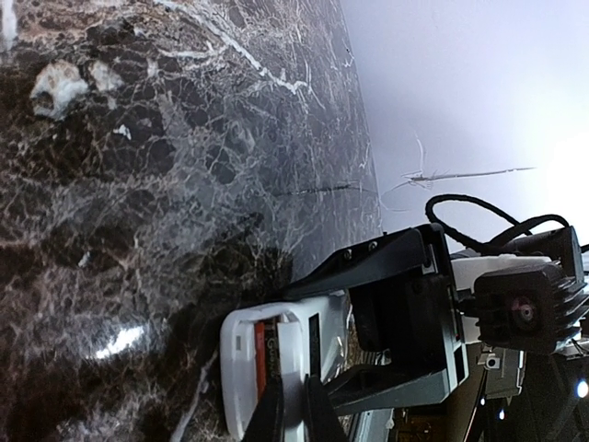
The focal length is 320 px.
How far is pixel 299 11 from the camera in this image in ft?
0.796

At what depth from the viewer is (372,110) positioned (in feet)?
2.164

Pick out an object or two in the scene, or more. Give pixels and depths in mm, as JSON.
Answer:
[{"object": "white cover", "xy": [294, 355], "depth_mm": 93}]

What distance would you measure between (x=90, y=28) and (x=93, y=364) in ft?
0.280

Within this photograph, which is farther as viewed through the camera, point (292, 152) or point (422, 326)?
point (292, 152)

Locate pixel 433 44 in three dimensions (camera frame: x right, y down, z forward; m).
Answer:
(0.322, -0.388, 0.564)

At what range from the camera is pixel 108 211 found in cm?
7.0

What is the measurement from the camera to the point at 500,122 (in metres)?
0.571

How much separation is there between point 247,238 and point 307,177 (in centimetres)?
9.5

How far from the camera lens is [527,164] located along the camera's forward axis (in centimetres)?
57.6

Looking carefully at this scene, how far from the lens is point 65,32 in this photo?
5.5 centimetres

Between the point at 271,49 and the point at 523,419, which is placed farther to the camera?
the point at 523,419

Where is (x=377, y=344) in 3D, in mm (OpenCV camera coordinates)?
(58, 78, 185)

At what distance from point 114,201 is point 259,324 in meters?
0.064

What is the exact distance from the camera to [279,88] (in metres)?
0.182

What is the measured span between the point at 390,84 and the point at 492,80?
240mm

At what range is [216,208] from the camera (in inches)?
4.52

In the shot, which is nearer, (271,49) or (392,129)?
(271,49)
